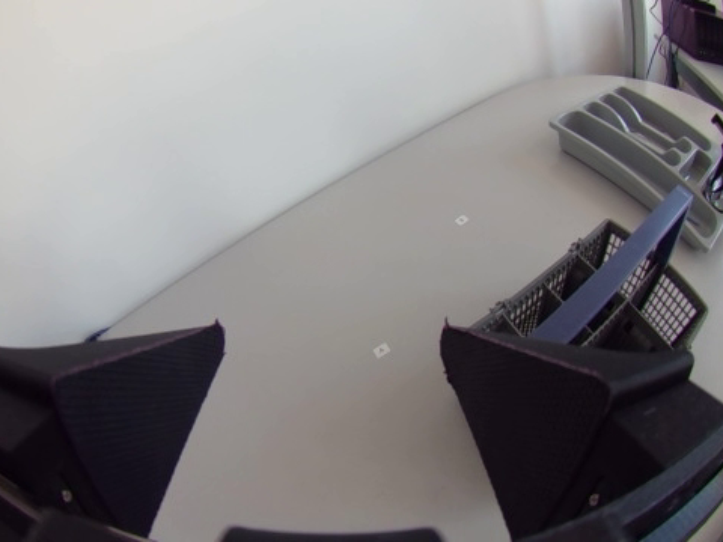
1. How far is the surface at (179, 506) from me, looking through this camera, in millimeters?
335 mm
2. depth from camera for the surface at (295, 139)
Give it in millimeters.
597 mm
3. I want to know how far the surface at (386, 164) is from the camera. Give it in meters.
0.661 m
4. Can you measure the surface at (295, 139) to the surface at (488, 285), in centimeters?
42.8 cm
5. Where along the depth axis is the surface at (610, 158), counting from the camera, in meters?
0.405 m
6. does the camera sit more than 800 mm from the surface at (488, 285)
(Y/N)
N
